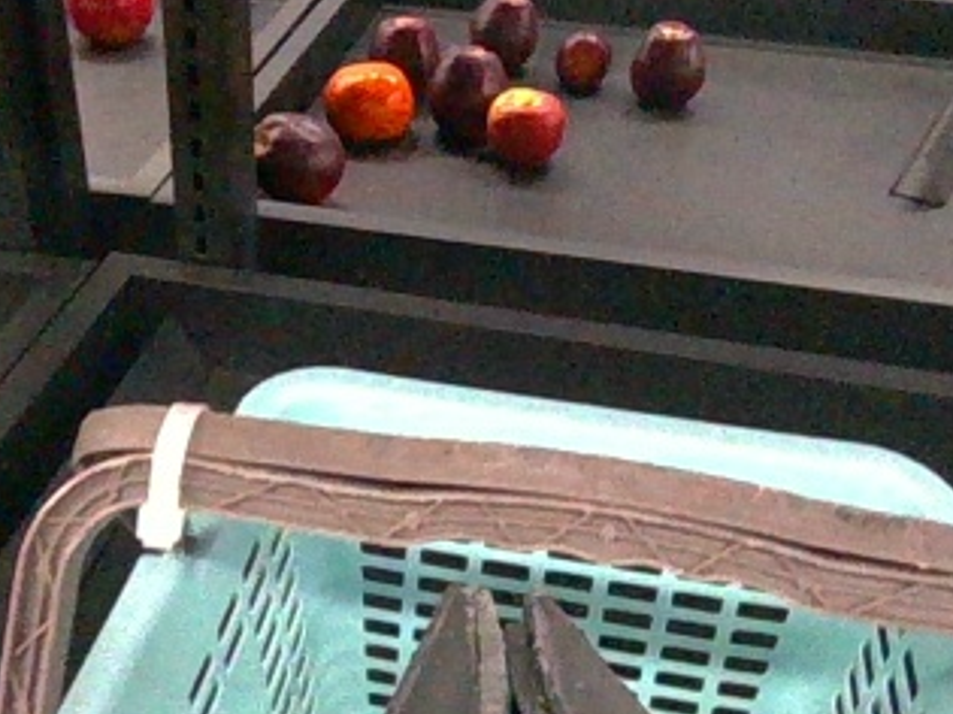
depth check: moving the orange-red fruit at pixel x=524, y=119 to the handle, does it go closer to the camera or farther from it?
Closer
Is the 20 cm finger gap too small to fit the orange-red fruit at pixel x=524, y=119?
No
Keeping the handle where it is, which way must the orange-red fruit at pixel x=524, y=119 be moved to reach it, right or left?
Left
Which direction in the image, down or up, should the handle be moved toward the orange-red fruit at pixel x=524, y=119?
Up
